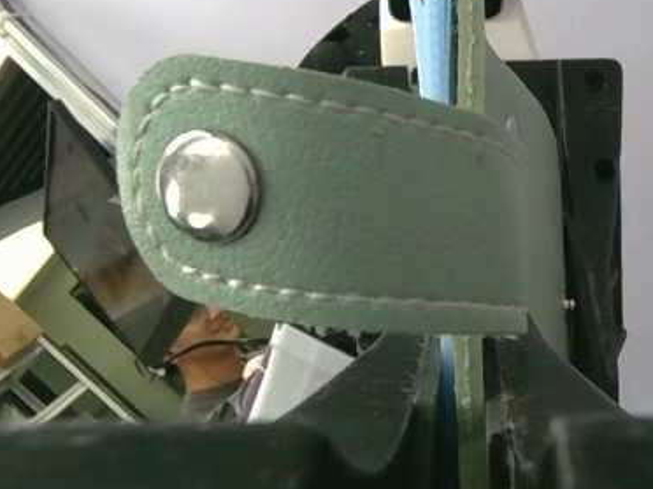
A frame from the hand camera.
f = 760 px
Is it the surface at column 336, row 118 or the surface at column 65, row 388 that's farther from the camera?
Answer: The surface at column 65, row 388 is further.
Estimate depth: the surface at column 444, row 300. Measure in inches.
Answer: Approximately 3.5 in.
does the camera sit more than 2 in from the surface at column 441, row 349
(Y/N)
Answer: Y
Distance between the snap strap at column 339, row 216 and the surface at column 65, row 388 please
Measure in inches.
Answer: ~181.1 in
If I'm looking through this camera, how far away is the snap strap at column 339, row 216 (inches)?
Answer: Close to 3.4 in.
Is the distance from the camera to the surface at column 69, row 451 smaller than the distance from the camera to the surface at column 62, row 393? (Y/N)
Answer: Y
